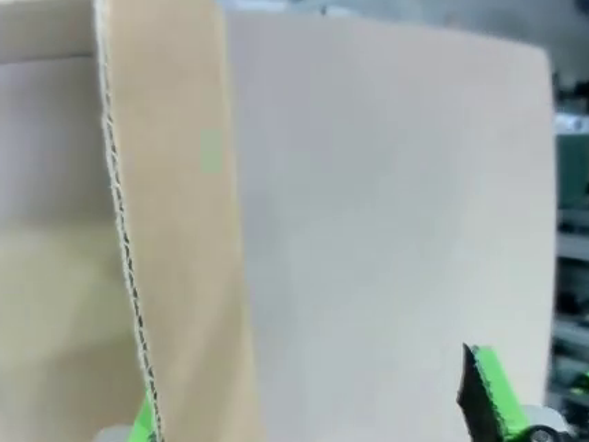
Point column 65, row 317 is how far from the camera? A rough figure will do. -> 27 cm
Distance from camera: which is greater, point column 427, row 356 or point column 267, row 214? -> Point column 427, row 356
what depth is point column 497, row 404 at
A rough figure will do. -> 10 cm
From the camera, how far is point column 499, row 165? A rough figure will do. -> 48 cm
